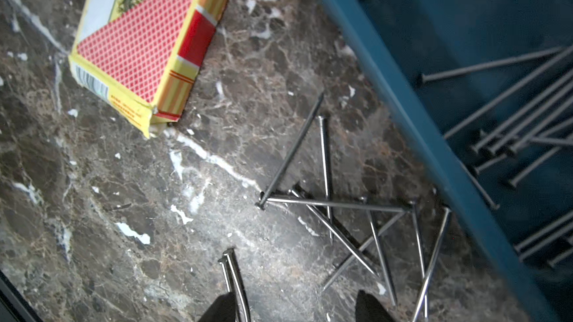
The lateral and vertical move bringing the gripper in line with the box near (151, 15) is 80 millimeters to the left and 107 millimeters up.
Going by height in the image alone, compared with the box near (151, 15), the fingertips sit lower.
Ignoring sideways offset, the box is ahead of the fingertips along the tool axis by 84 millimeters.
